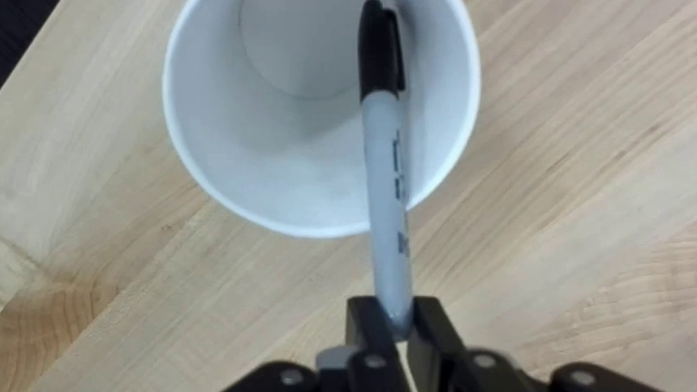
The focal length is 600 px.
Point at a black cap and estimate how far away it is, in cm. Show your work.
Location: (381, 56)
Edges: (357, 49), (400, 45)
Size in pixels = √((400 − 357)² + (49 − 45)²) = 43 px
Actual size ≈ 1.3 cm
Distance from the camera = focal length × actual size ÷ size in pixels = 600 × 1.3 ÷ 43 = 18.1 cm
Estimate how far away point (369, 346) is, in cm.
13.7
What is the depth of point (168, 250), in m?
0.321
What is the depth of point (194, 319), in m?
0.337
